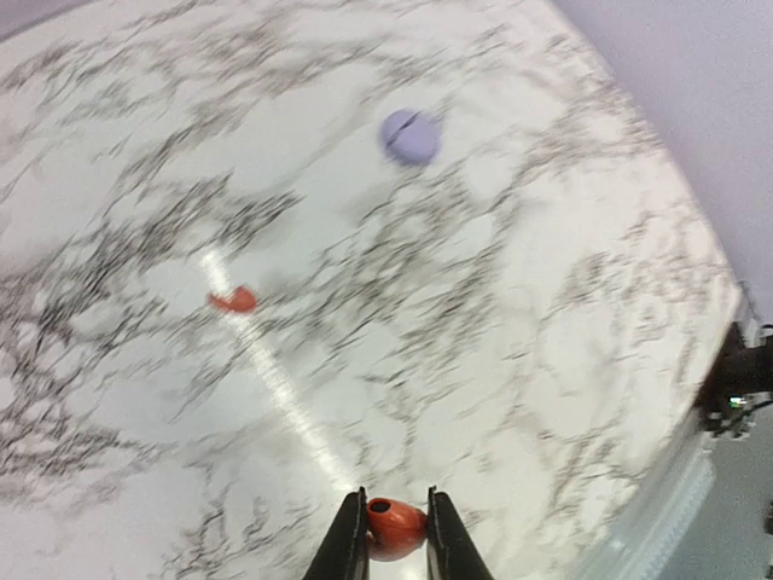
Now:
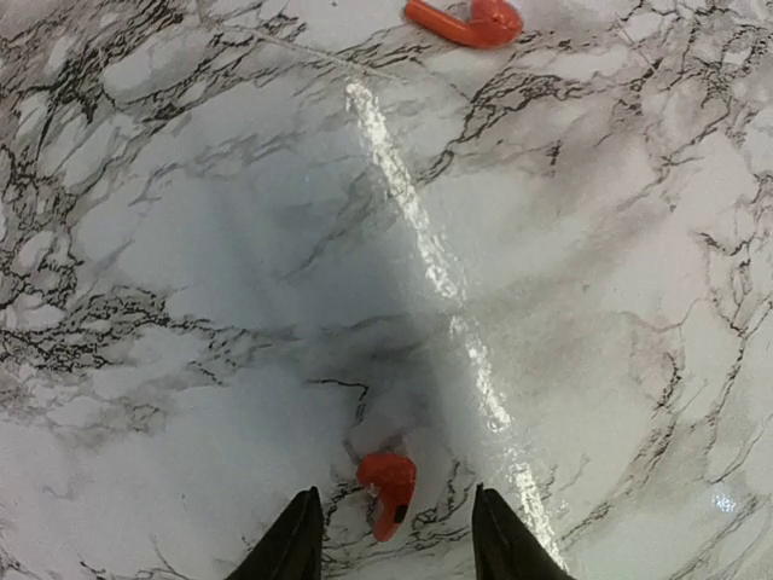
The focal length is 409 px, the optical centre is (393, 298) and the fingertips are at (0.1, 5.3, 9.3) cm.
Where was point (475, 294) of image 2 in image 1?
[249, 421]
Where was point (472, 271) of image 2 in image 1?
[246, 411]
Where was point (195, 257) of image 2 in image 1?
[129, 414]
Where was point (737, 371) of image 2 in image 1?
[412, 440]
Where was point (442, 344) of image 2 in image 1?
[239, 443]
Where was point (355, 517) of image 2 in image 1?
[214, 533]
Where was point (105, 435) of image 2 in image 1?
[83, 507]
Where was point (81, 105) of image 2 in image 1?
[60, 335]
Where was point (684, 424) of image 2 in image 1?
[381, 472]
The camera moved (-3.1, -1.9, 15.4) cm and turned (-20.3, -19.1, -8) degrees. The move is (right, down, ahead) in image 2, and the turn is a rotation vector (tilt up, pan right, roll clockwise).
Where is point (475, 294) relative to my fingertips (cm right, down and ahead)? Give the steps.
In image 1: (249, 421)
Lens distortion: too large to triangulate
Depth by eye ≈ 10.6 cm
Right of the camera = (x - centre x) · depth / focal length = (475 - 393) · 10.6 / 409 = 2.1 cm
Down from the camera = (y - centre y) · depth / focal length = (294 - 298) · 10.6 / 409 = -0.1 cm
Offset = (right, down, depth) - fingertips = (2.1, -0.1, 10.6) - (0.1, 5.3, 9.3) = (2.0, -5.4, 1.3) cm
Is that point where the fingertips would close? no
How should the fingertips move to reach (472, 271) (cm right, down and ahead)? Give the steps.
In image 1: (246, 411)
Lens distortion: too large to triangulate
Depth by eye ≈ 10.6 cm
Right of the camera = (x - centre x) · depth / focal length = (472 - 393) · 10.6 / 409 = 2.0 cm
Down from the camera = (y - centre y) · depth / focal length = (271 - 298) · 10.6 / 409 = -0.7 cm
Offset = (right, down, depth) - fingertips = (2.0, -0.7, 10.6) - (0.1, 5.3, 9.3) = (1.9, -6.0, 1.3) cm
Is that point where the fingertips would close? no
